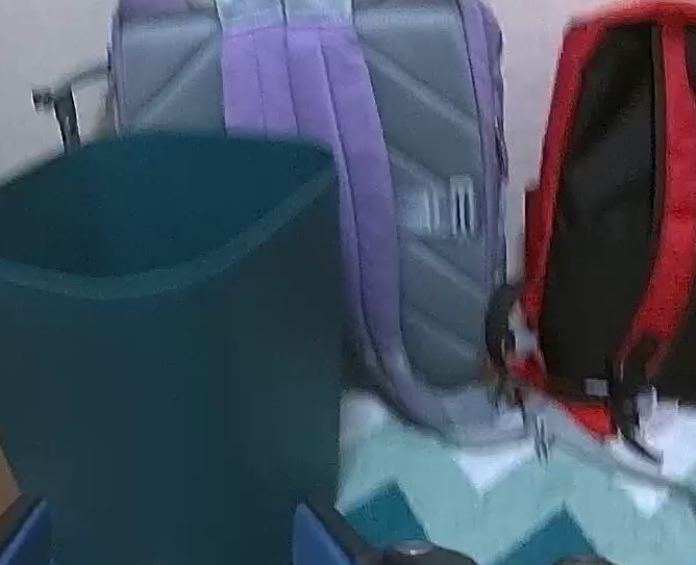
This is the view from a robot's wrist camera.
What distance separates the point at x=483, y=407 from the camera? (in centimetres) ~69.7 centimetres.
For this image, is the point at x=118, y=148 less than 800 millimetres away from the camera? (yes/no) Yes.
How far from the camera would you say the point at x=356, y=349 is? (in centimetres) ~66.6 centimetres.
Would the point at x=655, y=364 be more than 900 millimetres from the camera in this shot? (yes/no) No.
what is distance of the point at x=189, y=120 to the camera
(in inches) ~23.9 inches.
